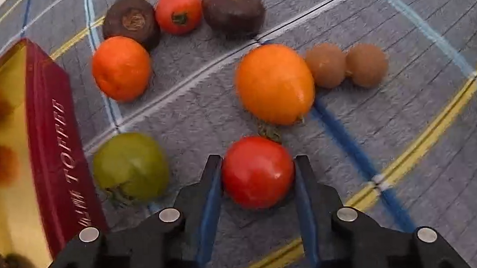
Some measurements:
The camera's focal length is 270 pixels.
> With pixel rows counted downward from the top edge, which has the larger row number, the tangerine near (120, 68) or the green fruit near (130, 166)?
the green fruit
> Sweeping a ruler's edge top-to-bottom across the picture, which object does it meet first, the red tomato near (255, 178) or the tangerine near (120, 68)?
the tangerine
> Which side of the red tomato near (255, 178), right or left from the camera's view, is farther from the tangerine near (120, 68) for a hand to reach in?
right
